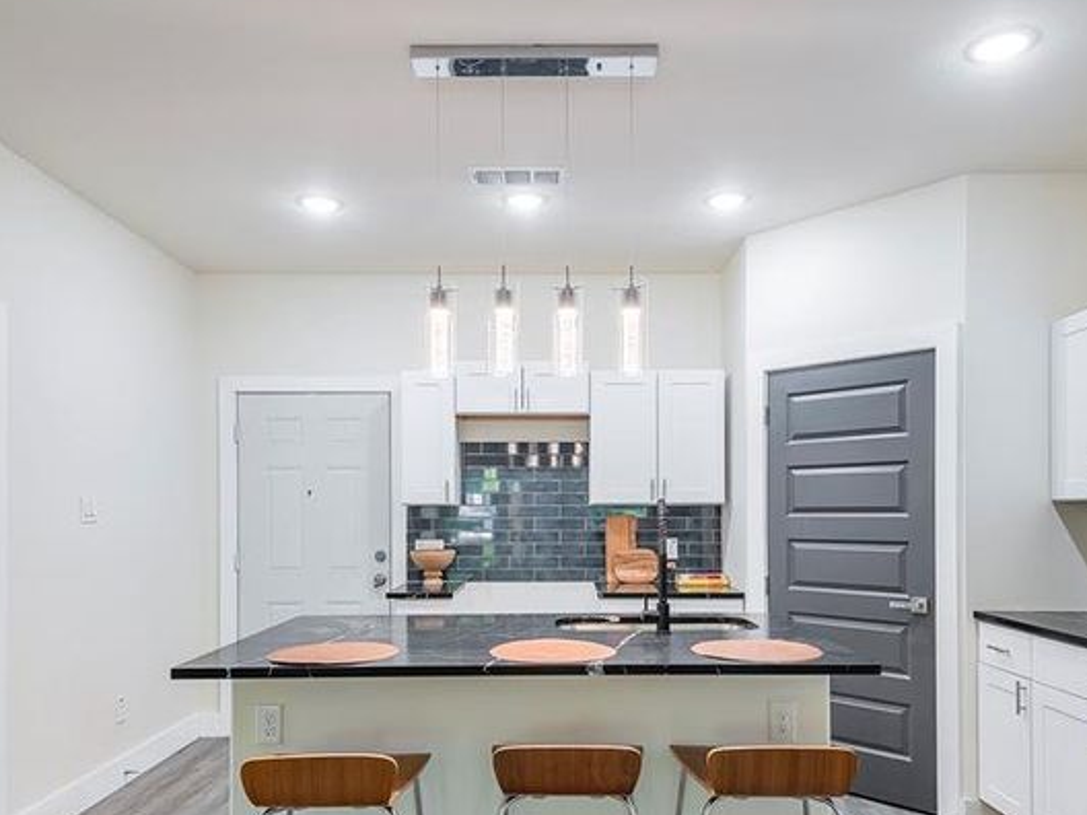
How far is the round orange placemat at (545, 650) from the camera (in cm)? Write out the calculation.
Edge pixels: (489, 651), (615, 650)
Actual size ≈ 37.2 cm
Size in the image = √((615 - 489)² + (651 - 650)²) = 126 px
Focal length ≈ 860 px
Depth = focal length · actual size / size in the image = 860 · 37.2 / 126 = 253.9 cm
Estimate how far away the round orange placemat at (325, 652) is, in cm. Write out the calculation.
Edge pixels: (271, 653), (397, 652)
Actual size ≈ 37.4 cm
Size in the image = √((397 - 271)² + (653 - 652)²) = 126 px
Depth = focal length · actual size / size in the image = 860 · 37.4 / 126 = 255.3 cm
